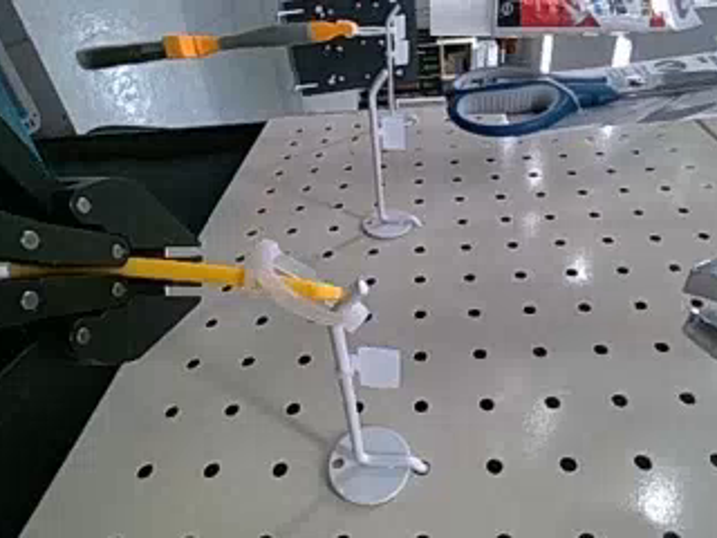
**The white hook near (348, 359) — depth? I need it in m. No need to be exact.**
about 0.15 m

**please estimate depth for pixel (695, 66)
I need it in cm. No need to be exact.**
about 25 cm

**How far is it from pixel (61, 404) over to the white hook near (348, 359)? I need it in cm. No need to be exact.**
about 20 cm

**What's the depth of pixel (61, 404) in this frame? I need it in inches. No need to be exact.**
about 11 in

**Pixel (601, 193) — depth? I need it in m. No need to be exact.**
about 0.33 m

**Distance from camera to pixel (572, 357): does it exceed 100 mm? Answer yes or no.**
yes

